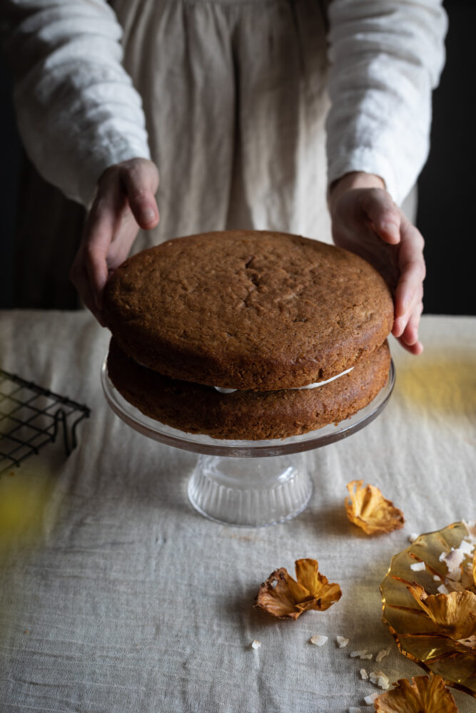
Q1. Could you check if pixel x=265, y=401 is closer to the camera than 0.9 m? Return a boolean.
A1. True

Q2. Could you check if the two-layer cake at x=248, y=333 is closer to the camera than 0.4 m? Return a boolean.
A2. False

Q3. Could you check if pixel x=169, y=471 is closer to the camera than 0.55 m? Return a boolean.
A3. False

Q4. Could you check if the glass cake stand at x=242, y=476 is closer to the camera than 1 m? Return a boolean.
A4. True

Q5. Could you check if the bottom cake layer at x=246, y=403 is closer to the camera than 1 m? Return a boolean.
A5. True

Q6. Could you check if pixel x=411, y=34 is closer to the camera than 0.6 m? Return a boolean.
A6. False

